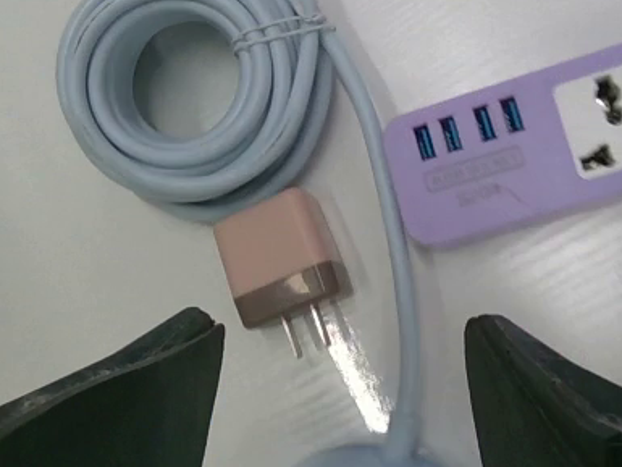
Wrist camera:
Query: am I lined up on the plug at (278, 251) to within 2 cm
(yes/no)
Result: No
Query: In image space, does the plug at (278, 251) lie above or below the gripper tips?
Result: Above
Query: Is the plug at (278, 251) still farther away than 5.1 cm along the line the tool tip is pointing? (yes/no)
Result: Yes
